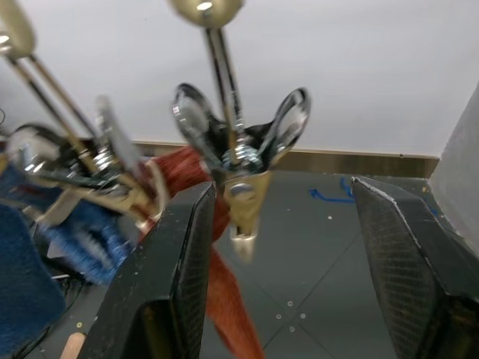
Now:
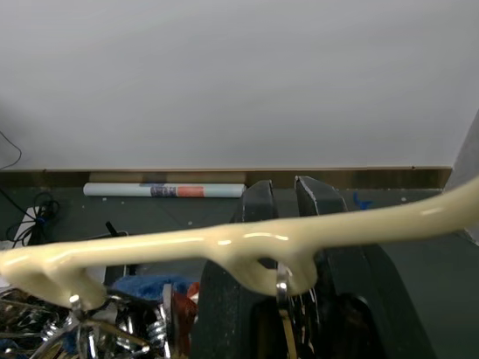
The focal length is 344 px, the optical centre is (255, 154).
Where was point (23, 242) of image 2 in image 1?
hidden
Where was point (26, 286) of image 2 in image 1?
on the gripper
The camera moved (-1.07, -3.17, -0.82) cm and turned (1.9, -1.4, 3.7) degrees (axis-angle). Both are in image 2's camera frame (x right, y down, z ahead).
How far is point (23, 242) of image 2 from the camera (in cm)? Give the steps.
In image 1: hidden, so can't triangulate
Depth by eye ≈ 103.9 cm
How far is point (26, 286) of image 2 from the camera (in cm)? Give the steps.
In image 1: it moves with the camera, so can't triangulate
Depth by eye ≈ 6.5 cm
